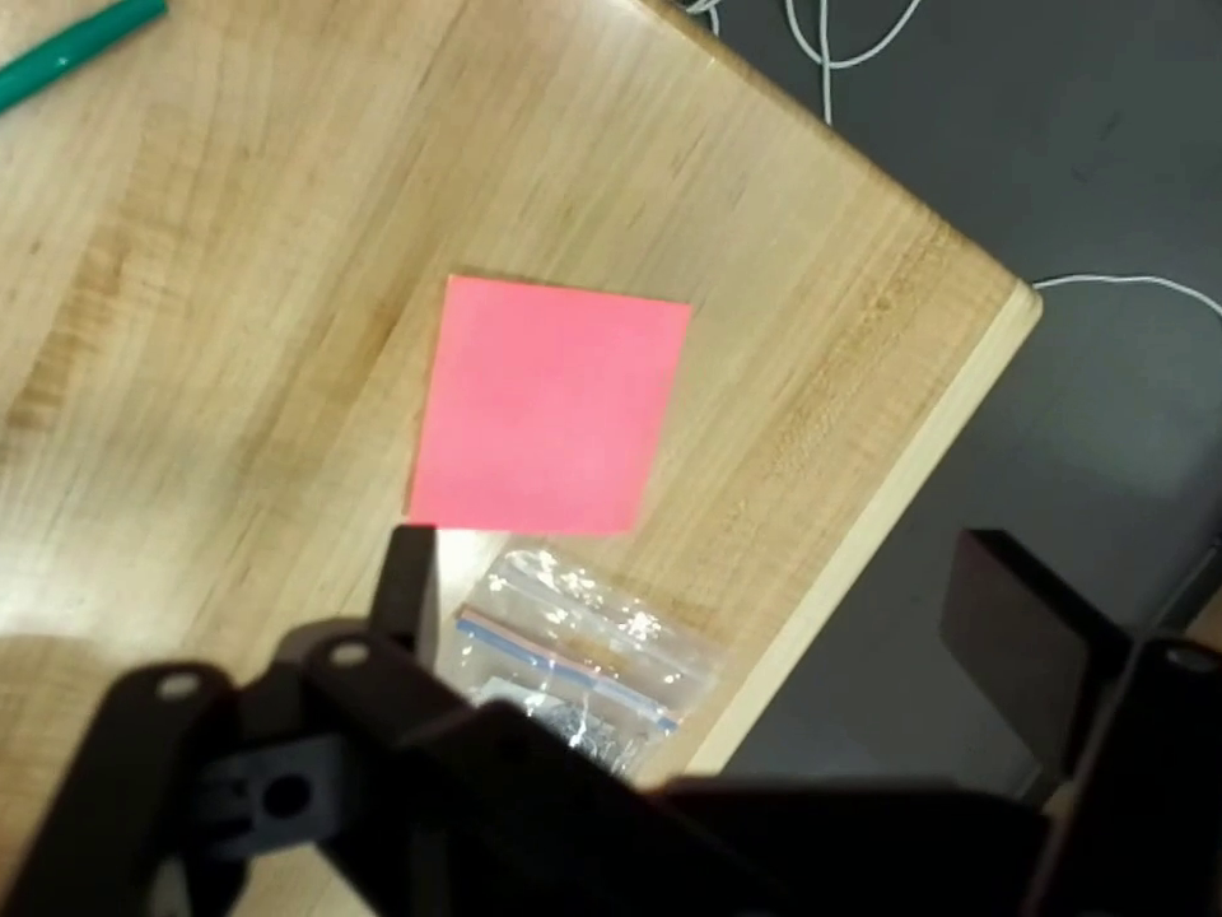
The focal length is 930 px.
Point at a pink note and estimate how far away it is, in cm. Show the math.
Pixel: (554, 364)
Opposite edges: (528, 531), (570, 290)
Size in the image = √((570 - 528)² + (531 - 290)²) = 245 px
Actual size ≈ 7.7 cm
Depth = focal length × actual size / size in the image = 930 × 7.7 / 245 = 29.2 cm
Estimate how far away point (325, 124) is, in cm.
23.0
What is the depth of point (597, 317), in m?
0.276
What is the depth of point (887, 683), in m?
2.000
